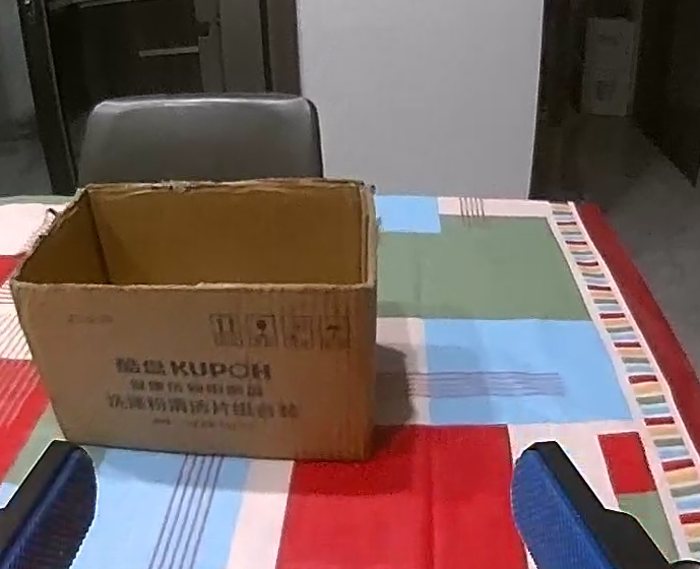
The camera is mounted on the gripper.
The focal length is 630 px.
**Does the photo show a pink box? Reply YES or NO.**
NO

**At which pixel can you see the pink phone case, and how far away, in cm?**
I don't see the pink phone case anywhere in the frame.

**At which pixel can you see an open-topped cardboard box, and how far away, in cm?**
column 209, row 356, 37.8 centimeters

